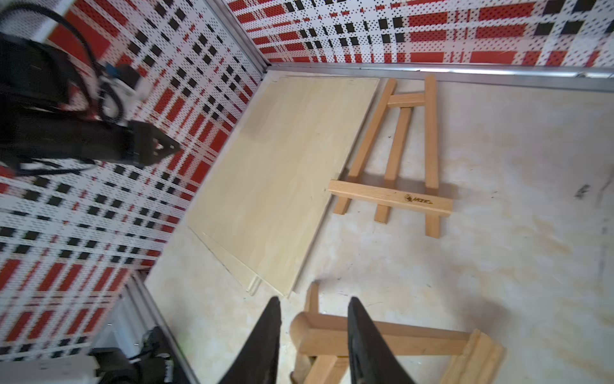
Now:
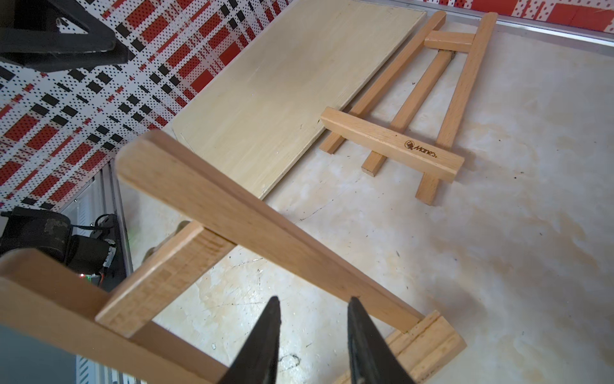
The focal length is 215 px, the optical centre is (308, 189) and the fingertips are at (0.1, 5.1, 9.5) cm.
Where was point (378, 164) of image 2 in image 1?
[387, 214]
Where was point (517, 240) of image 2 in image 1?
[511, 247]
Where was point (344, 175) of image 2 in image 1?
[361, 229]
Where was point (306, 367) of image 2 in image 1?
out of view
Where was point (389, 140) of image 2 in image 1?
[392, 198]
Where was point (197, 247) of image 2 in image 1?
[333, 372]
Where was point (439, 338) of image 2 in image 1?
[486, 351]
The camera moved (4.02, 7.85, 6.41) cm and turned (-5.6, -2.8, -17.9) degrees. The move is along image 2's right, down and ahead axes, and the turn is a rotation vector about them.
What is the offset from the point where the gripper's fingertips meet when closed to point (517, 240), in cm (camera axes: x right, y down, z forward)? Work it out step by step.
Match in image 1: (511, 247)
Lens distortion: small
Corrected for the turn = (511, 247) rotated by (5.6, 2.8, 17.9) degrees = (499, 289)
Parallax in y = 289 - 240 = 49 px
Pixels from centre = 289 - 189 = 100 px
Depth = (focal length * move down - pixels from centre * move ahead) / parallax = (215 * 7.85 - 100 * 6.41) / 49 = (1687.75 - 641) / 49 = 1046.75 / 49 = 21.4 cm
Right of the camera: about 20.8 cm
Down from the camera: about 4.8 cm
Offset = (right, down, depth) - fingertips = (20.8, 4.8, 21.4) - (0.1, 5.1, 9.5) = (20.7, -0.3, 11.9) cm
Would the fingertips close on that exact spot? no
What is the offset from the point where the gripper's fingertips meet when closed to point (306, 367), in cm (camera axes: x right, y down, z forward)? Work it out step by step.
Match in image 1: out of view, so can't triangulate
Depth: about 24.4 cm
Right of the camera: about -0.3 cm
Down from the camera: about 18.9 cm
Offset = (right, down, depth) - fingertips = (-0.3, 18.9, 24.4) - (0.1, 5.1, 9.5) = (-0.4, 13.8, 14.9) cm
Would the fingertips close on that exact spot? no
